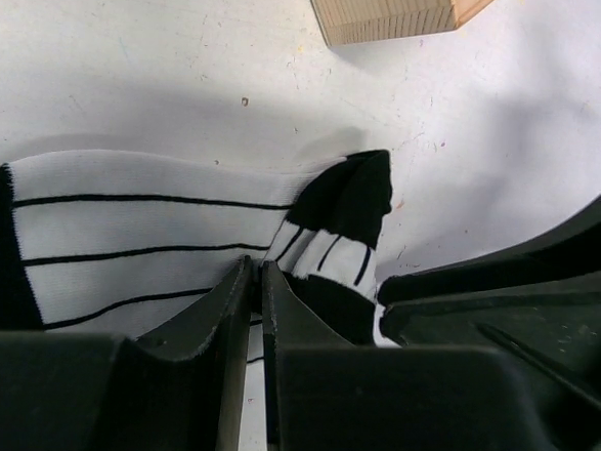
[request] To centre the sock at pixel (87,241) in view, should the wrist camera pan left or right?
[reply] Left.
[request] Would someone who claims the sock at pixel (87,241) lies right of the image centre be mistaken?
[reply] Yes.
